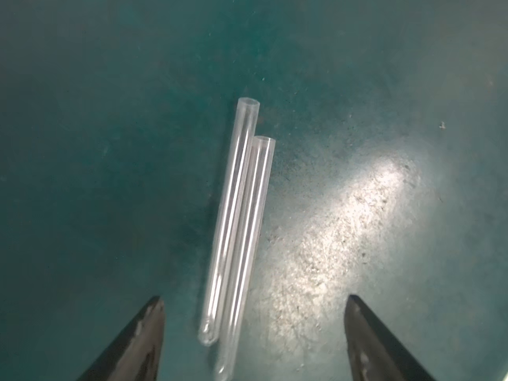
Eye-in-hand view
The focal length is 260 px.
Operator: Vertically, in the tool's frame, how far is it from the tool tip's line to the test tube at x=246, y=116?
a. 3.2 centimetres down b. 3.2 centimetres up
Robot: b
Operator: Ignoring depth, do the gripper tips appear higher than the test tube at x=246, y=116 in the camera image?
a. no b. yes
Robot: a
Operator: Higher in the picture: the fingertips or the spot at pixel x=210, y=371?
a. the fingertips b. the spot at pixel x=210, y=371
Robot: a
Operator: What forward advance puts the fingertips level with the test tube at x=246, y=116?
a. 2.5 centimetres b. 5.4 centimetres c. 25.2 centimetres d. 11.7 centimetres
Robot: d
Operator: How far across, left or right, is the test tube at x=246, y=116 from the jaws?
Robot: 0.5 centimetres left
